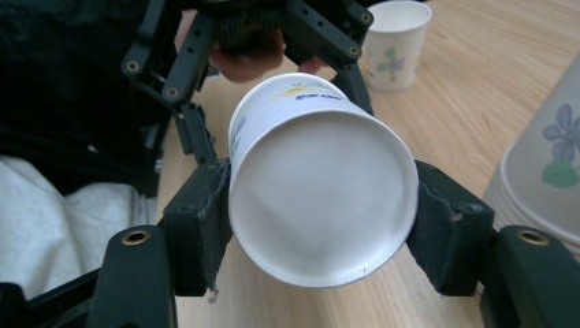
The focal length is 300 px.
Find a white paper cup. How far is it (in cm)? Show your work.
Location: (324, 181)
Opposite edges: (231, 179), (417, 179)
Span in pixels = 417 − 231 = 186 px
True span ≈ 5.0 cm
Depth = focal length × true span ÷ span in pixels = 300 × 5.0 ÷ 186 = 8.1 cm
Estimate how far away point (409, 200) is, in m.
0.08
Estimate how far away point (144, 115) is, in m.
0.42
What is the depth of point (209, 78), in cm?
46.7
